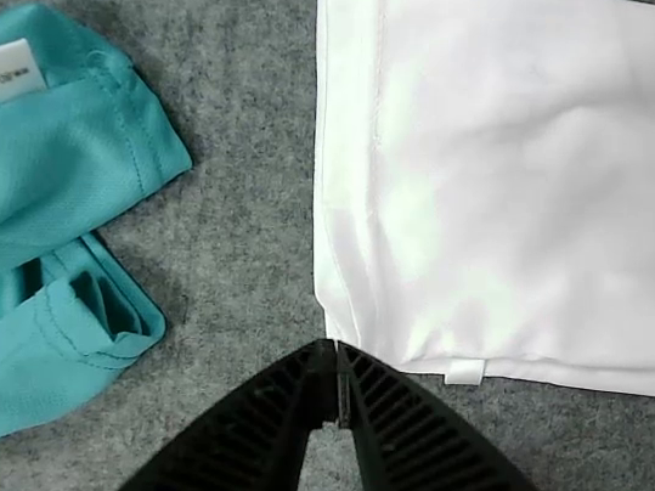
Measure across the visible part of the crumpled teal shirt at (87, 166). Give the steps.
Real size ≈ 13.1 cm
Endpoints: (87, 28), (87, 400)
Apparent size = 400 - 28 = 372 px
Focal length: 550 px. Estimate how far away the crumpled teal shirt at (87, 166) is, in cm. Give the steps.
Depth = focal length · real size / apparent size = 550 · 13.1 / 372 = 19.4 cm
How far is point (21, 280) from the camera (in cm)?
20.7
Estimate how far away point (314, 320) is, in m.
0.220
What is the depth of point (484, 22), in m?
0.193
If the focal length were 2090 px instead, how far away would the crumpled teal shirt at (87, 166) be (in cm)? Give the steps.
Depth = focal length · real size / apparent size = 2090 · 13.1 / 372 = 73.6 cm
